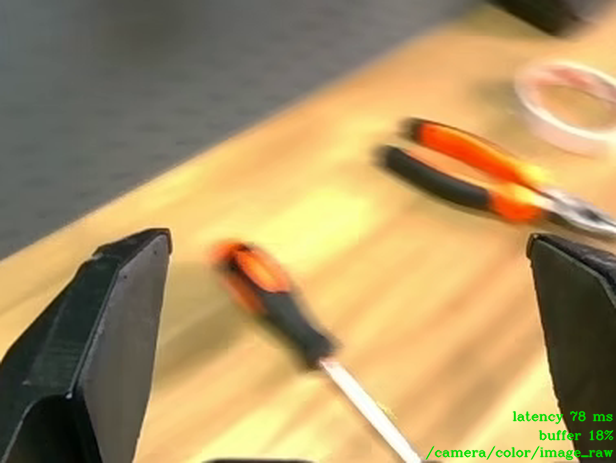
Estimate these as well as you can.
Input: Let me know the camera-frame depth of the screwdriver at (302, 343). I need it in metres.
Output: roughly 0.324 m
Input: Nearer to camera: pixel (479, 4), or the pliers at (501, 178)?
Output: the pliers at (501, 178)
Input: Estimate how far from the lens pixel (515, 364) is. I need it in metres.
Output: roughly 0.337 m
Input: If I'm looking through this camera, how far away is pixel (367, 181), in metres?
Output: roughly 0.419 m
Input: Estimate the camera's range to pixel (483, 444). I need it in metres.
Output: roughly 0.307 m
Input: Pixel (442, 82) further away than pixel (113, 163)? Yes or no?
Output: yes
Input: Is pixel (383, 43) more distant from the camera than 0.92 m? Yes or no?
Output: no
